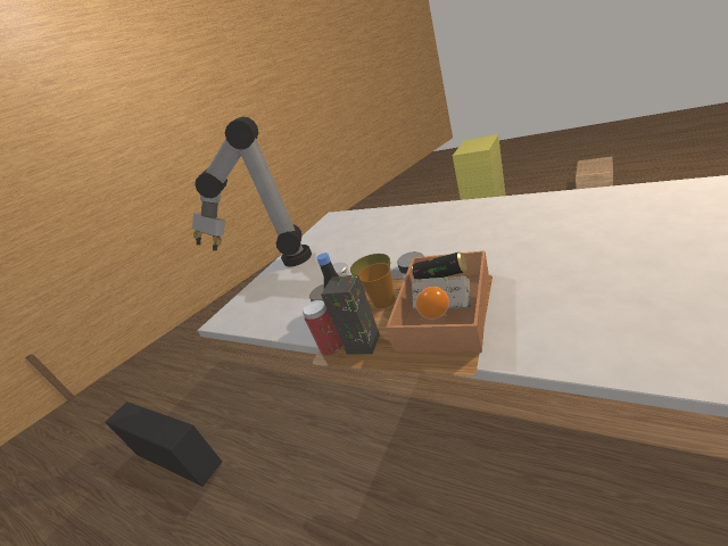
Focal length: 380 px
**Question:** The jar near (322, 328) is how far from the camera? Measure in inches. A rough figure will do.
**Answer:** 36

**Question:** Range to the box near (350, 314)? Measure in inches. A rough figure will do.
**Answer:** 34

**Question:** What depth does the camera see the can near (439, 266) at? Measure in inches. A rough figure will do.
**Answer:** 37

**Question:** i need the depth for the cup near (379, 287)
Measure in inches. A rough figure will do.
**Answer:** 40

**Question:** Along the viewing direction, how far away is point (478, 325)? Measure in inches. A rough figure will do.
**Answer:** 31

